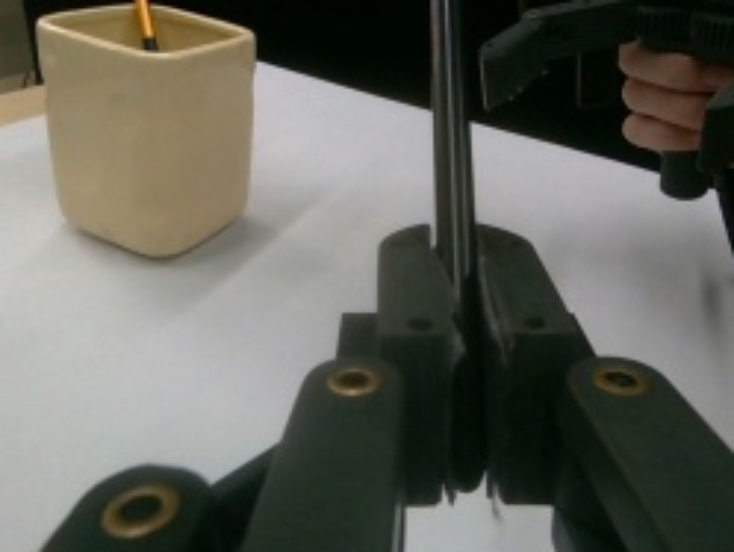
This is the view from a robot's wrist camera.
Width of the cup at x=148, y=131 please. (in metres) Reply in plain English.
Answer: Measured across, the cup at x=148, y=131 comes to 0.097 m.
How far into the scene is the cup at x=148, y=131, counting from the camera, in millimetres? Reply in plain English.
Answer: The distance from the camera to the cup at x=148, y=131 is 296 mm.
